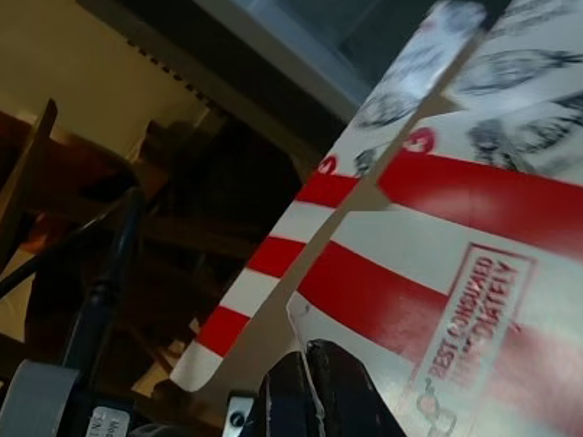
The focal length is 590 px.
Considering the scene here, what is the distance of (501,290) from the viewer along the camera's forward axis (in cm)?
14.7

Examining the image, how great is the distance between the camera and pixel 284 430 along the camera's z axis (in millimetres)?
77

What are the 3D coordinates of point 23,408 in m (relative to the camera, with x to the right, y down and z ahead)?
(-0.062, 0.044, 0.129)

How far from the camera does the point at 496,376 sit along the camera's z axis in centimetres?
13.5

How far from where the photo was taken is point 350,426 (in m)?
0.077

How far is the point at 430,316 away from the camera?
0.491ft

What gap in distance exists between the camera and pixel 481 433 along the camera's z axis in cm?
13.0

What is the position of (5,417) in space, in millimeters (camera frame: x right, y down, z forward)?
(-66, 46, 128)

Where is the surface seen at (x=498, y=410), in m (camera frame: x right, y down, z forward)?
(0.046, 0.043, 0.131)

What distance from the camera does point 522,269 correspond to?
0.148 meters

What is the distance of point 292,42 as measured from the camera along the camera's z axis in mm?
306

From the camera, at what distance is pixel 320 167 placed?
0.251 m
